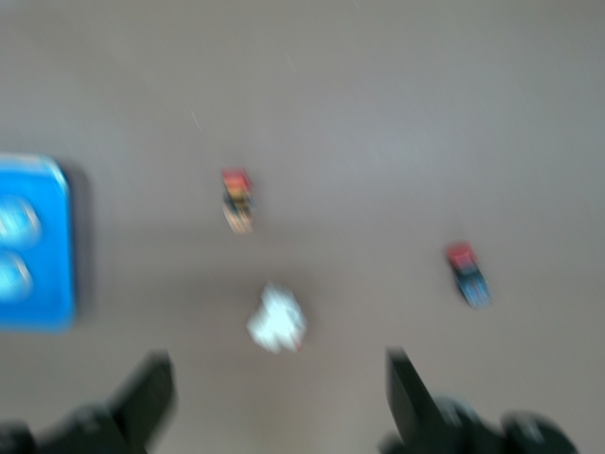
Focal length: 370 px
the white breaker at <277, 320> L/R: Left.
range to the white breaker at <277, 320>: 22.0 in.
